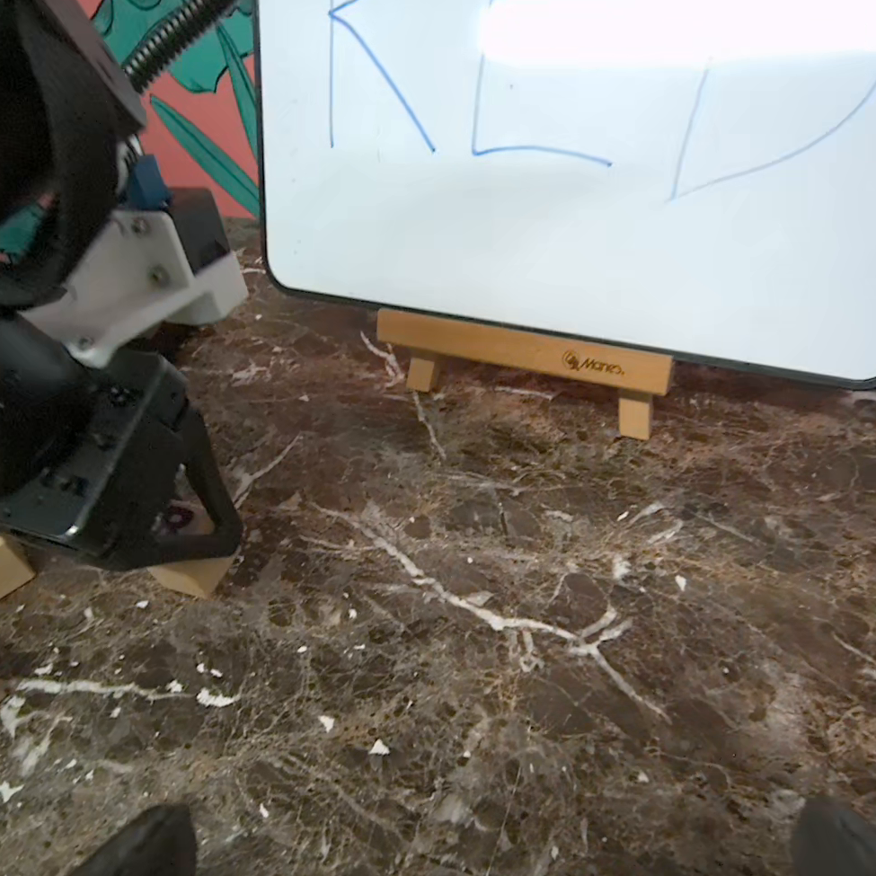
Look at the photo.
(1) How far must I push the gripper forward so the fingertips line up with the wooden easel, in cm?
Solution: ~28.1 cm
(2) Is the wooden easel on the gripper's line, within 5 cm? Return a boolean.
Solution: false
